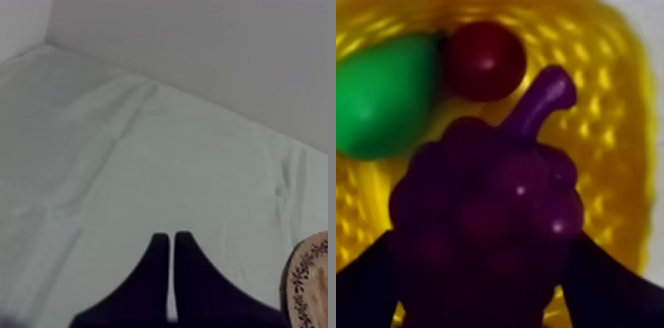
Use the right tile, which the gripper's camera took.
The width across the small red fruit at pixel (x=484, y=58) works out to 46 mm.
